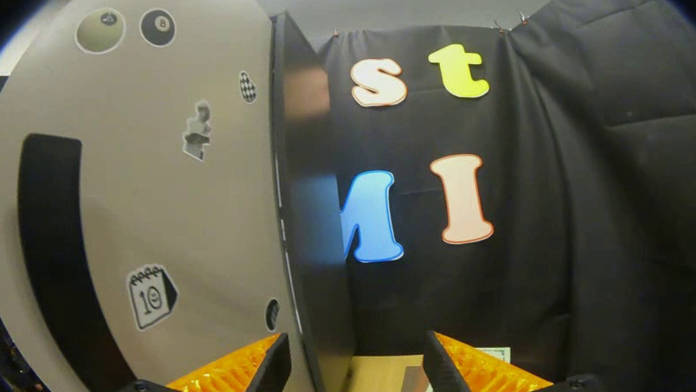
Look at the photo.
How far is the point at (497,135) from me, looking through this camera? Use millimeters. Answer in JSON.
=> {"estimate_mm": 835}
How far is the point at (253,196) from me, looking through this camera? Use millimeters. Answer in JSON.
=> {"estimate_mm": 305}
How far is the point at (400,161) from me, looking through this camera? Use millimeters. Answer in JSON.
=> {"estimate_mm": 889}
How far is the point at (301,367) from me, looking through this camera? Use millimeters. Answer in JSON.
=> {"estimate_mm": 348}
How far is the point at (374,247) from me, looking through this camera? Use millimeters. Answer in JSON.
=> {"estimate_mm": 857}
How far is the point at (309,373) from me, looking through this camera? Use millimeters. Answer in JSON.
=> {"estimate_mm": 368}
